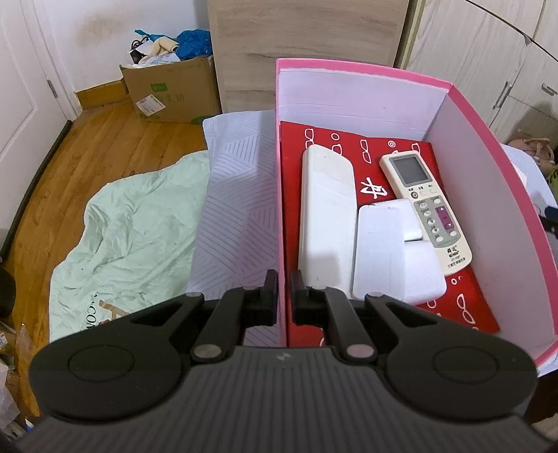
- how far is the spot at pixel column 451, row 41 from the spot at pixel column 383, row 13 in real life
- 18.4 centimetres
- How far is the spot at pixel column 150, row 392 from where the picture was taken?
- 4.2 centimetres
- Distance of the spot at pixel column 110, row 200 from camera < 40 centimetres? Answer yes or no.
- no
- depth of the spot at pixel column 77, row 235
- 62.5 centimetres
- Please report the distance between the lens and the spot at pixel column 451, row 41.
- 42.5 centimetres
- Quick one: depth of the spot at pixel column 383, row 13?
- 42.4 centimetres
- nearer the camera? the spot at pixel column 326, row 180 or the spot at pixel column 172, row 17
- the spot at pixel column 326, row 180
